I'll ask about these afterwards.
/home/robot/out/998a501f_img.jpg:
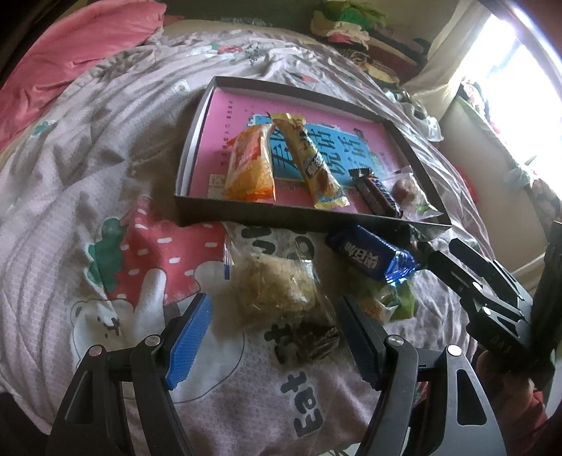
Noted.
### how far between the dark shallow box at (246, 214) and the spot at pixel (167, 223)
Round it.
Around 6 cm

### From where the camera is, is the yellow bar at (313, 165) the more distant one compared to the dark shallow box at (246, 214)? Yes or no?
Yes

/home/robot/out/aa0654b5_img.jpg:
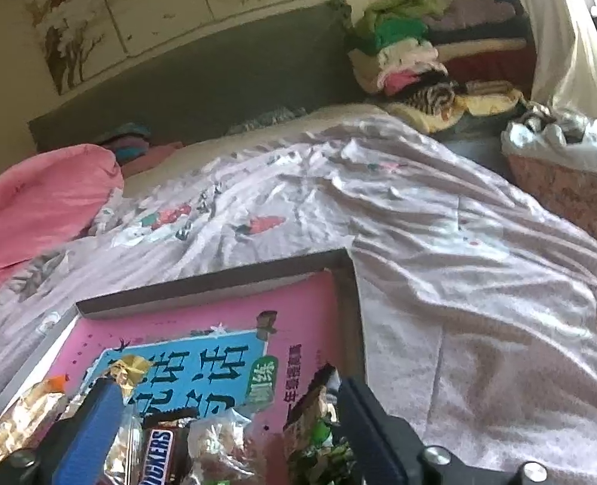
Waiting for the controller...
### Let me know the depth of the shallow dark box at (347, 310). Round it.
Around 27 cm

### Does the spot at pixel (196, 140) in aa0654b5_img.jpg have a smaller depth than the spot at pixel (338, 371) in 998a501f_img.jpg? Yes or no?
No

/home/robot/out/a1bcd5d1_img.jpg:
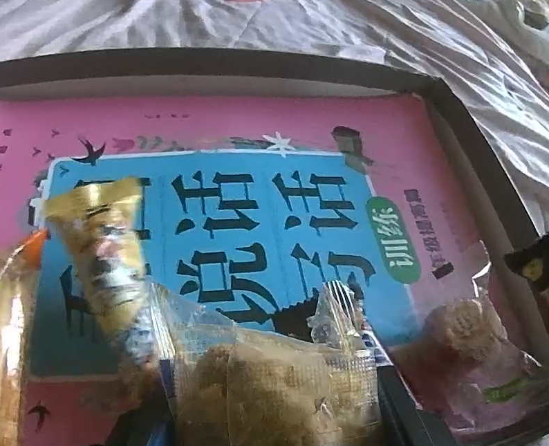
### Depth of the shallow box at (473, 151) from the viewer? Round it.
Around 24 cm

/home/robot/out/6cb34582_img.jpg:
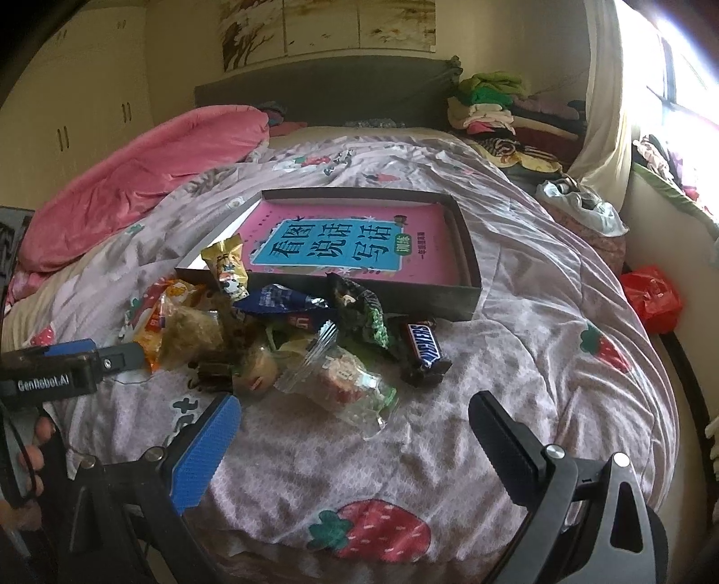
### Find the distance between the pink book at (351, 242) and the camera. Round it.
Around 32 cm

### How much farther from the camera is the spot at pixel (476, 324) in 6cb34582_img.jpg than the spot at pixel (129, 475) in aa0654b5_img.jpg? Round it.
7 cm

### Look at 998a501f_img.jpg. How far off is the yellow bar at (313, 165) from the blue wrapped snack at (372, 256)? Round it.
Around 9 cm

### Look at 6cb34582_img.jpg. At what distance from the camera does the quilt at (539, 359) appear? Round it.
Around 19 cm

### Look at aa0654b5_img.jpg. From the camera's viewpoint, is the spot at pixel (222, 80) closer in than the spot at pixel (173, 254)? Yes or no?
No

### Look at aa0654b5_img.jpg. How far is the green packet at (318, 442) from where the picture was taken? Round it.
Around 14 cm

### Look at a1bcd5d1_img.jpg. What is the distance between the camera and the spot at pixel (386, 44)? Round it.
Around 36 cm

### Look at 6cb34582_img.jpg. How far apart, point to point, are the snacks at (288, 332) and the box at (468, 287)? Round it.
Around 14 cm

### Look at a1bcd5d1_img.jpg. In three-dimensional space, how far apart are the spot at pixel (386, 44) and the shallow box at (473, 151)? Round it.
Around 17 cm

